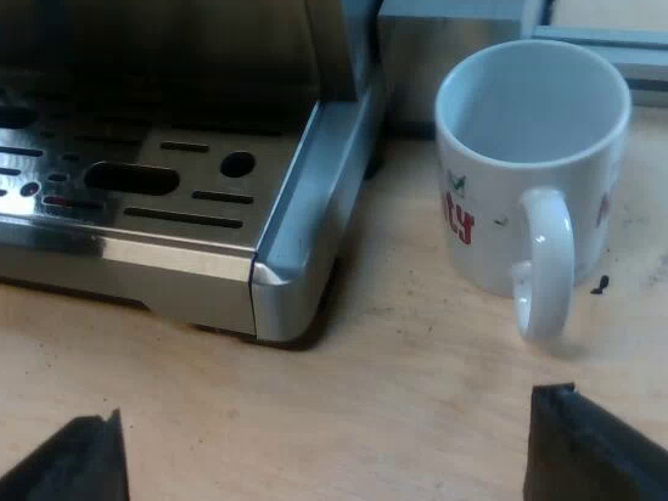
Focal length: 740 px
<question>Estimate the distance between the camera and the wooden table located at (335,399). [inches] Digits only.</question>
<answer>14.4</answer>
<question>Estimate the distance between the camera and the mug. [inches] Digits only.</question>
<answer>13.1</answer>
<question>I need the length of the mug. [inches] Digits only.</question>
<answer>4.9</answer>
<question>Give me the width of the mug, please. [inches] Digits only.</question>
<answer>3.1</answer>
